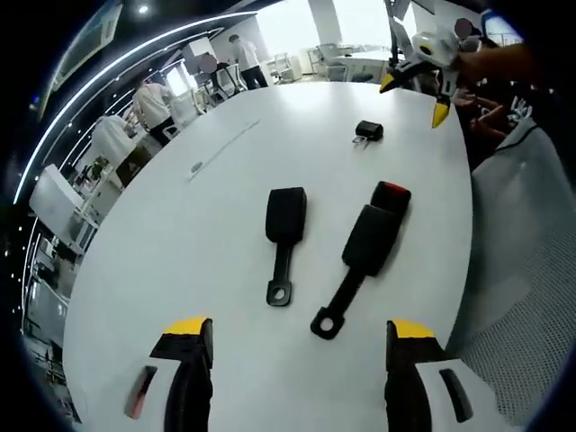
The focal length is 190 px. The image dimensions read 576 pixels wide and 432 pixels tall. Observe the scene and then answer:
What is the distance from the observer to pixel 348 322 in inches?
7.11

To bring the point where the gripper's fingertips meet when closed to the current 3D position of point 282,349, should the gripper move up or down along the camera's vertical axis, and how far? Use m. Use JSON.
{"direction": "down", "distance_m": 0.077}

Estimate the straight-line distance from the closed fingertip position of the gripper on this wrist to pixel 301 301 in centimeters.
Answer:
9.4

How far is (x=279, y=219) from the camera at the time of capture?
0.245 m

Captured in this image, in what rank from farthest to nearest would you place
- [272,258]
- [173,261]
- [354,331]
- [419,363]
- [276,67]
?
1. [276,67]
2. [173,261]
3. [272,258]
4. [354,331]
5. [419,363]

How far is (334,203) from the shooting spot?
0.270 meters

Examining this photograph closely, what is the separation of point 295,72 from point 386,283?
468.5 centimetres

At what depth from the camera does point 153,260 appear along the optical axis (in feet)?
0.985

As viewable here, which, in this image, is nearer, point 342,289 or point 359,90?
point 342,289

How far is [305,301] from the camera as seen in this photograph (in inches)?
8.09

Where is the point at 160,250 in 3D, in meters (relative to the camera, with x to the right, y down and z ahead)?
(-0.269, 0.046, 0.308)

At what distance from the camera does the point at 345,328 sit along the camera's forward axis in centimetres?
17.8

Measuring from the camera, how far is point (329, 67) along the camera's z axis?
182.0 centimetres

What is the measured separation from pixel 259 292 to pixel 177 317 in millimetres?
145

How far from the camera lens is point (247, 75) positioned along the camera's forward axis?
8.036ft

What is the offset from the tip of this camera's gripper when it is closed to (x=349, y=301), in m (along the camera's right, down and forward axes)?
(0.055, 0.022, 0.075)

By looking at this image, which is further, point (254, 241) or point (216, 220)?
point (216, 220)

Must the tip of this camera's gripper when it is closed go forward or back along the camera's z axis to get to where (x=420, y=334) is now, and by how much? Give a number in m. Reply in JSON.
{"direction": "back", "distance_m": 0.045}

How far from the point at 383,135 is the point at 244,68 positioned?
340.0 centimetres

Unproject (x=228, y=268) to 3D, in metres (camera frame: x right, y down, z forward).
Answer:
(-0.095, 0.058, 0.252)

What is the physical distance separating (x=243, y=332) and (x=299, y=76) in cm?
478.4

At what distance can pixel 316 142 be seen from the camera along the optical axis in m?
0.367

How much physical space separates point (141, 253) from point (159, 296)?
0.146 m

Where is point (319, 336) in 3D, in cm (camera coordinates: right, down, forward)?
(2.5, 11.4, 17.6)

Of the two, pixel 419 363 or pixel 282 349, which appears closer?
pixel 419 363

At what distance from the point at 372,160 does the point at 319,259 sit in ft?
0.667

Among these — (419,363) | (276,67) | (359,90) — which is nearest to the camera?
(419,363)
